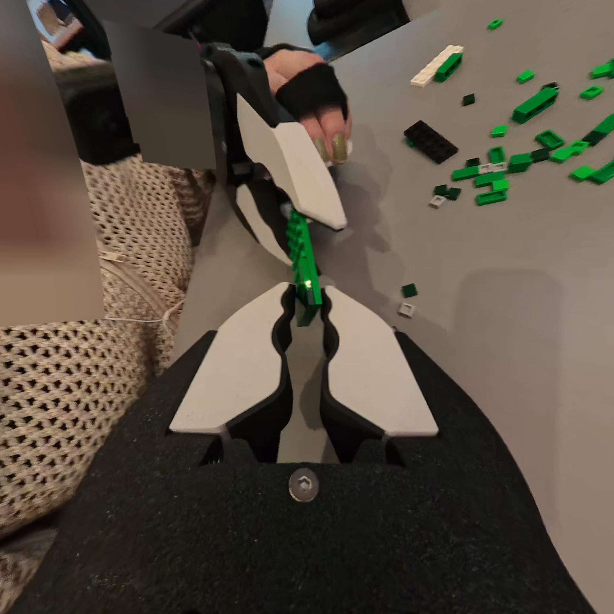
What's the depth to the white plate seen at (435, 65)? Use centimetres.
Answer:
That's 24.2 cm.
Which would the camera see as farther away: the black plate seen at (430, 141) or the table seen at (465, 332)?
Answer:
It's the black plate.
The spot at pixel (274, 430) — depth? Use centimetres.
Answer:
Estimated at 7.3 cm.
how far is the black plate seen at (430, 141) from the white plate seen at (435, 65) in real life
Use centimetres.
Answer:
I get 10.3 cm.
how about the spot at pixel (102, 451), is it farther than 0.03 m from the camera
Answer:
Yes
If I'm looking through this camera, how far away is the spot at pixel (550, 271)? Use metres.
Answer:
0.144 m or so.
